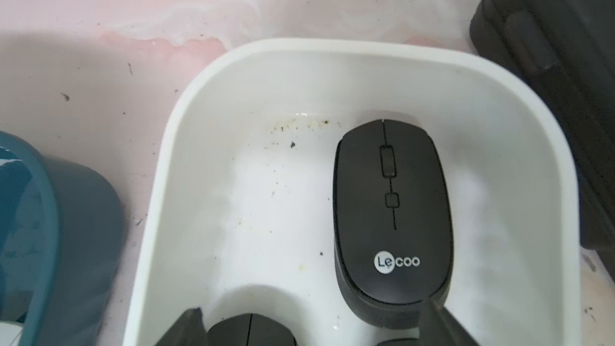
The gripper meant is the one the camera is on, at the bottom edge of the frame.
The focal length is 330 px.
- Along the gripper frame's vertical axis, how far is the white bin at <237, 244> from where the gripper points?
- Down: 48 millimetres.
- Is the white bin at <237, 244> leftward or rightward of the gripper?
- Left.
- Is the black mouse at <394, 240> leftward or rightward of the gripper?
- Right.
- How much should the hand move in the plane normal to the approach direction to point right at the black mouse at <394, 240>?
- Right: 39 millimetres / down: 22 millimetres.
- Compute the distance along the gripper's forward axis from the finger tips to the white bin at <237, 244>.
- 81 millimetres.
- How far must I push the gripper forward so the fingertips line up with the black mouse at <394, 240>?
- 56 millimetres.
